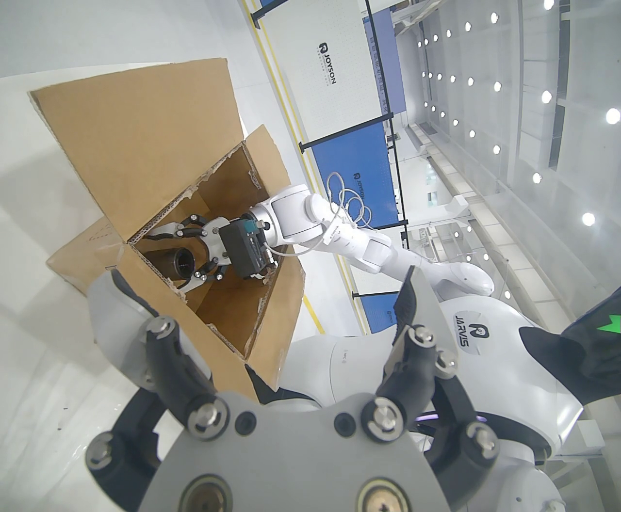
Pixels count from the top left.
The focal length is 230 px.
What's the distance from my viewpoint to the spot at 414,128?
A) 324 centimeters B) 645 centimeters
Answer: B) 645 centimeters
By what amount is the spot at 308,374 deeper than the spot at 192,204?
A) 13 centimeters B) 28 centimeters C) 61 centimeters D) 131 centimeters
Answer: A) 13 centimeters
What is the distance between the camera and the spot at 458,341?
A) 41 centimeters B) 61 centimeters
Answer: A) 41 centimeters
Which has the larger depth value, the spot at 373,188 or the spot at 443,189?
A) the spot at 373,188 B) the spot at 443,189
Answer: B) the spot at 443,189
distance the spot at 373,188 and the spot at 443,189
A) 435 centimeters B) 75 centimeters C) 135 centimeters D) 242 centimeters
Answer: A) 435 centimeters
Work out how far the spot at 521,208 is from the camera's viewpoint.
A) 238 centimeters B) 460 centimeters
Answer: B) 460 centimeters
